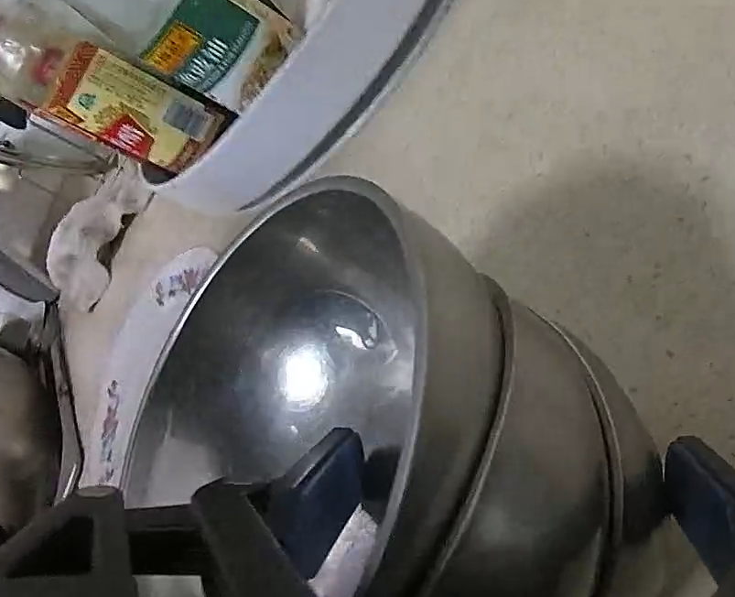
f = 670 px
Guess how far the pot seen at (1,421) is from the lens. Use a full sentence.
The depth at the pot seen at (1,421) is 25.0 inches.
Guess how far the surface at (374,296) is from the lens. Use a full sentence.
The depth at the surface at (374,296) is 6.8 inches.
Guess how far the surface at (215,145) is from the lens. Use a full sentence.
The depth at the surface at (215,145) is 15.2 inches.
